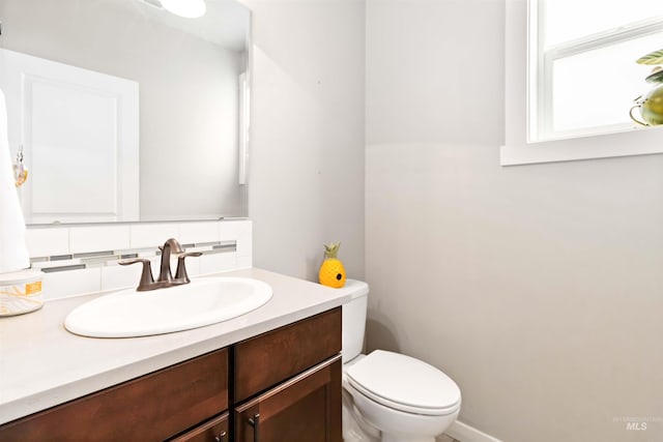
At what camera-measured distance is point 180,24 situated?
1.14 metres

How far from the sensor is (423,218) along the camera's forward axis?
164 cm

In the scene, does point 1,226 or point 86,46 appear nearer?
point 1,226

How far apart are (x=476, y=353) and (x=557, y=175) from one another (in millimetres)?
860

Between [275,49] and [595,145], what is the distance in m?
1.34

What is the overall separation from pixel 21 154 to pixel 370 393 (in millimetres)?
1317

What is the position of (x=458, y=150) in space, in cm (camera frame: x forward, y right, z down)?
(152, 61, -34)

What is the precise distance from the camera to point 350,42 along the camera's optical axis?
1802mm

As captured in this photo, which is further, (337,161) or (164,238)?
(337,161)

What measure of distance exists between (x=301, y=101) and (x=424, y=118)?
63 centimetres

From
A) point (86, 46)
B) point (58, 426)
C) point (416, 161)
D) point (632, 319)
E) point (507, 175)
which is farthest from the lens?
point (416, 161)

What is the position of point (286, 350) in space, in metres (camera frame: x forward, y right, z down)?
(0.76, -0.11, 0.31)

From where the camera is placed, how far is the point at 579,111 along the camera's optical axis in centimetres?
133

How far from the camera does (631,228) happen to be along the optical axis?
43.9 inches

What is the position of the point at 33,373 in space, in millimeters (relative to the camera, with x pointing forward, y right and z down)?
(475, -448, 229)

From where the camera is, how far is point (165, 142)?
1.10m

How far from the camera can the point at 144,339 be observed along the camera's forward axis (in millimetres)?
600

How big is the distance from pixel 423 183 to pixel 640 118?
2.76ft

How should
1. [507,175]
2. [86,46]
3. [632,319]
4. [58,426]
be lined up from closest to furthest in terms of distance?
[58,426] < [86,46] < [632,319] < [507,175]

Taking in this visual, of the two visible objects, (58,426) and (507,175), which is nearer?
(58,426)

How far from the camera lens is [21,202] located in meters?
0.84

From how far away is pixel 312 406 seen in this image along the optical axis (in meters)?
0.82

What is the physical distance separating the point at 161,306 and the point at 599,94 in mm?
1796
